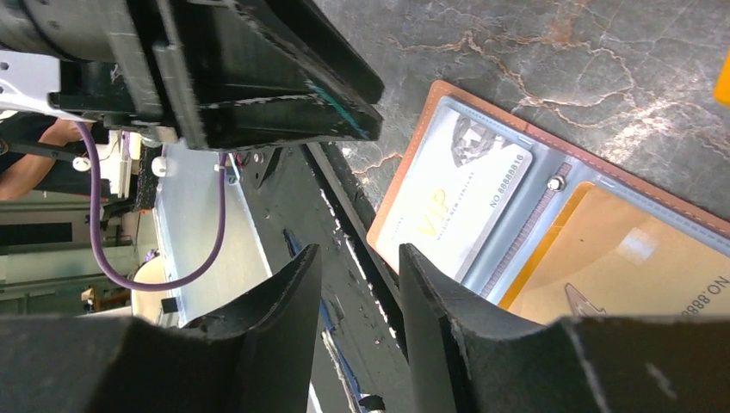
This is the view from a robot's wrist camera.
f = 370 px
Query: Where should a robot be, right or left of the gold card at (615, 264), to pull it away from the side edge of the picture it's nearest?
a: left
b: right
Result: a
Query: Which side of the image centre is crowded by the gold card at (615, 264), right or left?
a: left
b: right
Result: b
